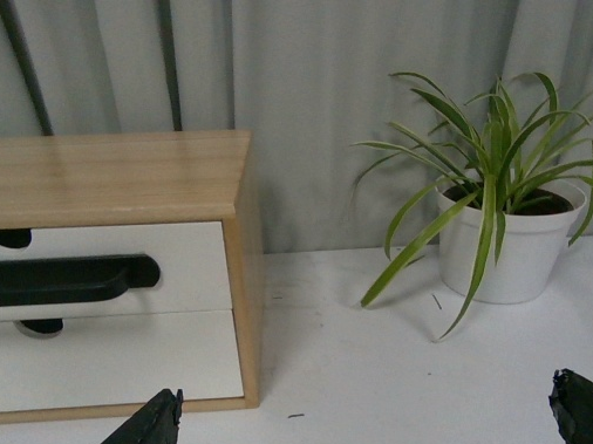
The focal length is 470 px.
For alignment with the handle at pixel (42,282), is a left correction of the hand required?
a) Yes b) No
a
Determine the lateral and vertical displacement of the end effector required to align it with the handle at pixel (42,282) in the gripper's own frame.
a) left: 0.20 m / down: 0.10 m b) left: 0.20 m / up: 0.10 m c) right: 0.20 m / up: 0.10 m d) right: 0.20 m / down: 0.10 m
a
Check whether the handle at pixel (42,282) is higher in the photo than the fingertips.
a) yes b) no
a
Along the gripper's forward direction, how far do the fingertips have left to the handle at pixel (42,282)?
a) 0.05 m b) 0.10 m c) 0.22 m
c
